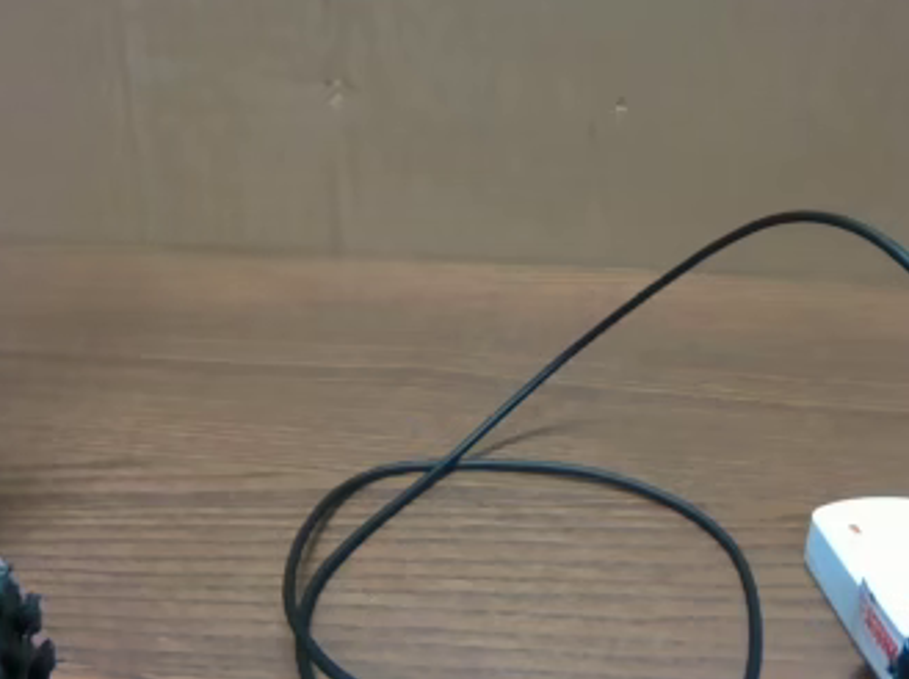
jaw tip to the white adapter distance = 28.2 centimetres
